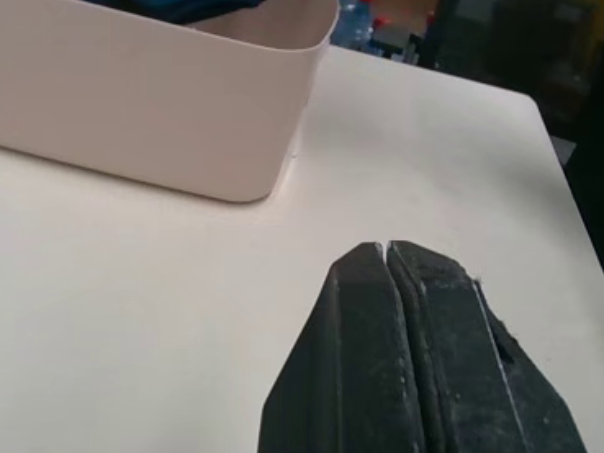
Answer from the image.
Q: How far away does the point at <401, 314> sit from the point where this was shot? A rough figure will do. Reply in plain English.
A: The camera is separated from the point at <401, 314> by 71 millimeters.
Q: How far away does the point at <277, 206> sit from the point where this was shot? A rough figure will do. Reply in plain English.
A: The camera is separated from the point at <277, 206> by 391 millimeters.
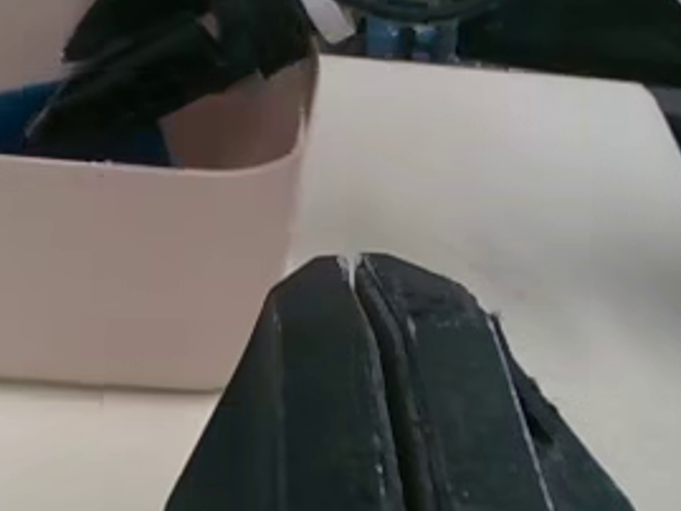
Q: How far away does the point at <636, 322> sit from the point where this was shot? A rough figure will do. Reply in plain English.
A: The camera is separated from the point at <636, 322> by 451 millimeters.
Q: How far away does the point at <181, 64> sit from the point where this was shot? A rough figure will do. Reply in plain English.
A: The camera is separated from the point at <181, 64> by 355 millimeters.
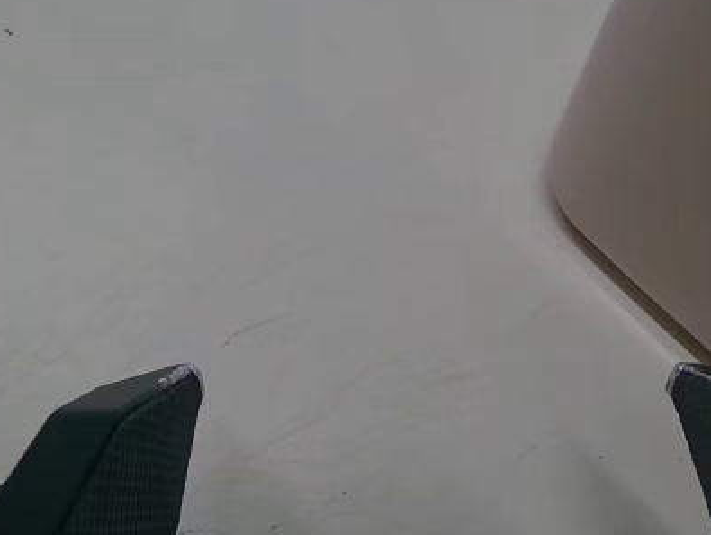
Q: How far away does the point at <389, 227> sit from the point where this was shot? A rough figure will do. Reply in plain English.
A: The camera is separated from the point at <389, 227> by 179 millimeters.
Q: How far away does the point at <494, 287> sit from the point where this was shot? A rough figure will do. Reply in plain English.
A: The camera is separated from the point at <494, 287> by 175 millimeters.
